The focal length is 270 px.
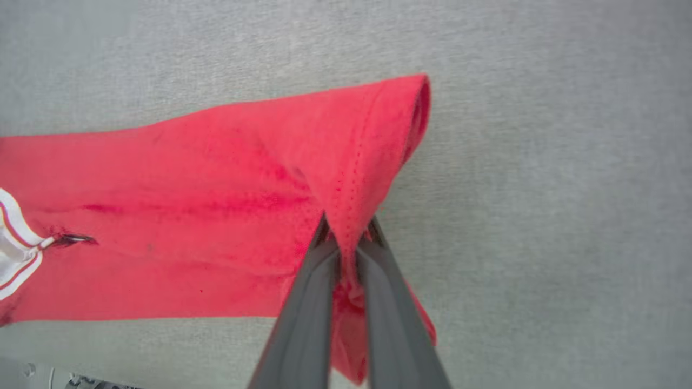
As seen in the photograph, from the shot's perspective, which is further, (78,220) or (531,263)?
(78,220)

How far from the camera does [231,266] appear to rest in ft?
0.596

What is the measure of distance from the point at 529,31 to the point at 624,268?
149 mm

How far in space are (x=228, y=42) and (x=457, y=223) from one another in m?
0.202

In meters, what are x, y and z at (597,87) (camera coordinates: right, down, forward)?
(0.148, -0.060, 0.147)

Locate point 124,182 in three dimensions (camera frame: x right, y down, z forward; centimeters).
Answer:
(-15.8, -0.6, 18.5)

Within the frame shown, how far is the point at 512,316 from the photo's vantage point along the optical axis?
0.497ft

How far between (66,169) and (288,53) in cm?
20.1

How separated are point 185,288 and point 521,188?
23.8 centimetres

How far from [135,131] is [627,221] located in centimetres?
32.9

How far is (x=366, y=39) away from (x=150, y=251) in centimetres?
21.4

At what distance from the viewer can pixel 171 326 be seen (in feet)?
0.644

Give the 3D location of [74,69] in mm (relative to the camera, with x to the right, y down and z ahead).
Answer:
(-245, -110, 227)

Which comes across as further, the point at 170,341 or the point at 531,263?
the point at 170,341

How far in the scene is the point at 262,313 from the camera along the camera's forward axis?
18.3cm

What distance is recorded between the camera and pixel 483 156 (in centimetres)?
15.6

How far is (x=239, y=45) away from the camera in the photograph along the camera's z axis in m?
0.190

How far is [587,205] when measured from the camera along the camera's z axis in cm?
14.5

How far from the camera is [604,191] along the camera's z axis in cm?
14.4

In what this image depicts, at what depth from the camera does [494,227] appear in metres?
0.154

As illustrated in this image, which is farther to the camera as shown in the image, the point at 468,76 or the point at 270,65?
the point at 270,65
